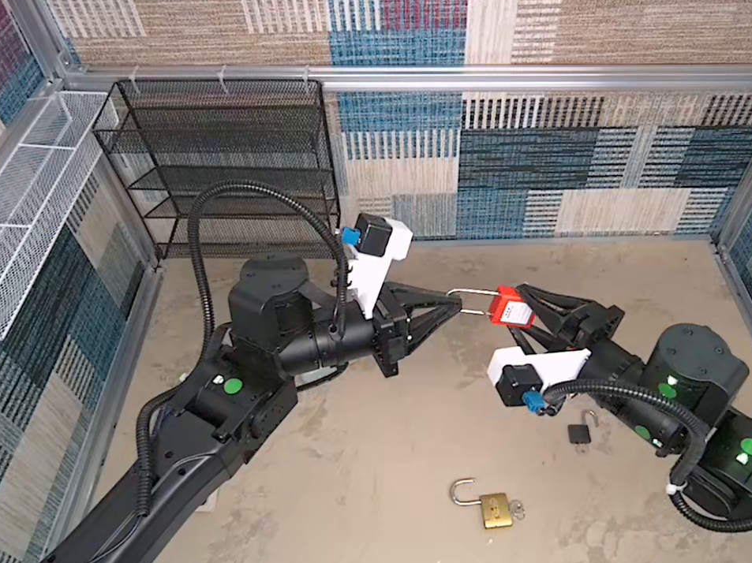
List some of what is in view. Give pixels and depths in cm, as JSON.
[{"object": "black wire mesh shelf", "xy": [170, 137], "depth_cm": 106.2}, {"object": "small black padlock", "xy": [583, 432], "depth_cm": 95.3}]
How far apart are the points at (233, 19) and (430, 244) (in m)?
0.564
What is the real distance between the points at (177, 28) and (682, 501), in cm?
92.8
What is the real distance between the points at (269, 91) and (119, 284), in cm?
49.2
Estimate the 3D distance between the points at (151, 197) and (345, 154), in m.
0.390
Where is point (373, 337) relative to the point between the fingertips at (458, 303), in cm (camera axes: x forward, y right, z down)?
-5.1, -8.5, 3.3
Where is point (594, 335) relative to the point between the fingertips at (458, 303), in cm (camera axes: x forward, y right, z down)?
-6.7, 12.3, 2.9
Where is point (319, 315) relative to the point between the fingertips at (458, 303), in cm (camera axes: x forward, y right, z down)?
-4.6, -13.7, 1.1
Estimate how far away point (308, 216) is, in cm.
51.5
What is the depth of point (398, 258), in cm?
55.6
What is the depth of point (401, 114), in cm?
105.7
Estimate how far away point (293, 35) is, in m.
0.931
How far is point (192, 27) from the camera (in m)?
0.914
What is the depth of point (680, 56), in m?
0.985
